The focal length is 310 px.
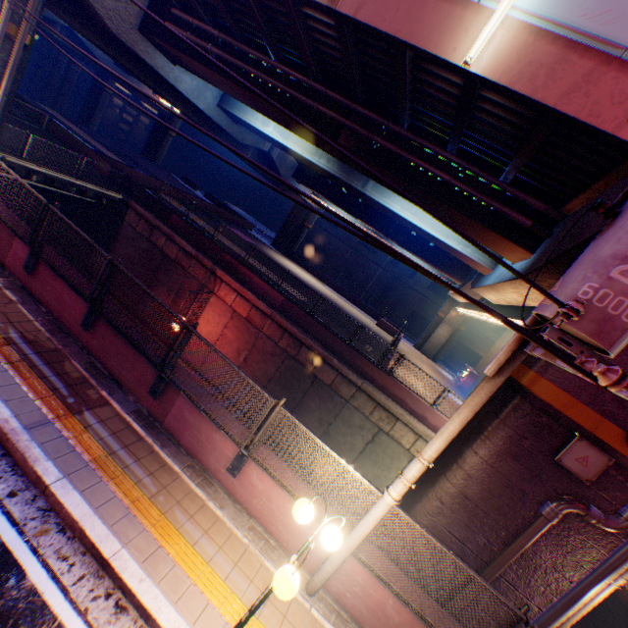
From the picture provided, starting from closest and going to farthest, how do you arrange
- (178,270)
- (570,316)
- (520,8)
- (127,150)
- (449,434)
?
(570,316)
(449,434)
(520,8)
(178,270)
(127,150)

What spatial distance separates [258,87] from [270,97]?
0.66 m

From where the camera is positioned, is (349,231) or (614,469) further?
(614,469)

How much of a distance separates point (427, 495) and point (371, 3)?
10.6 metres

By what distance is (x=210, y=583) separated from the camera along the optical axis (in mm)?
4598

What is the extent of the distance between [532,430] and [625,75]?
6.55 meters

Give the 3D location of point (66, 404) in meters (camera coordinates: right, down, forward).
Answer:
(-4.50, 1.65, 5.70)

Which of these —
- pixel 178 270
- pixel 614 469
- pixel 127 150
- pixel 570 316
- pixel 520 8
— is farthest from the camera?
pixel 127 150

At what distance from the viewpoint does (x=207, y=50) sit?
11906mm

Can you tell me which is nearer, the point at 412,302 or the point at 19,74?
the point at 19,74

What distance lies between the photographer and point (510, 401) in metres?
5.91

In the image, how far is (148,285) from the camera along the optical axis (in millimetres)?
20000

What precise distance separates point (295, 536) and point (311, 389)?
36.4 ft

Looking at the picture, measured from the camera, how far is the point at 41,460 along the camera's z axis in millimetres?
4703

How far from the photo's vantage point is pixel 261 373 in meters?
17.7

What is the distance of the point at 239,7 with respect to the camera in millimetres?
10102

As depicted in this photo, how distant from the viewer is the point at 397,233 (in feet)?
85.9

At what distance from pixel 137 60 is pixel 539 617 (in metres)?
23.6

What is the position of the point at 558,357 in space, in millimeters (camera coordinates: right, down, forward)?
(1642, 293, 2105)

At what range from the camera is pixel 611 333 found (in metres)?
2.88

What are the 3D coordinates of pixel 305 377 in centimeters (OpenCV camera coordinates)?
(-45, 339, 1683)

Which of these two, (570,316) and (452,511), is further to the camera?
(452,511)

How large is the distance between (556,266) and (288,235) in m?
34.9
